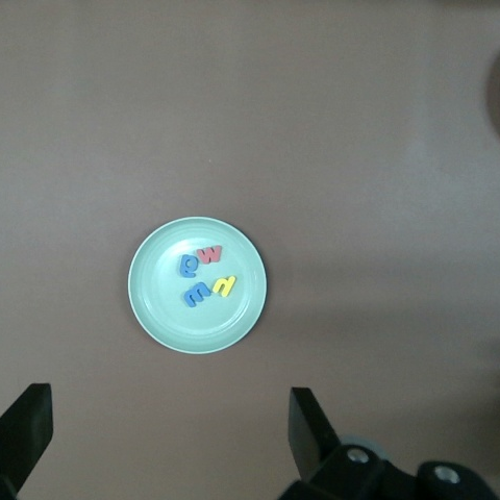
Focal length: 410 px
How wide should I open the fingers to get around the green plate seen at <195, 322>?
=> 20.0 cm
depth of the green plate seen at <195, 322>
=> 60.5 cm
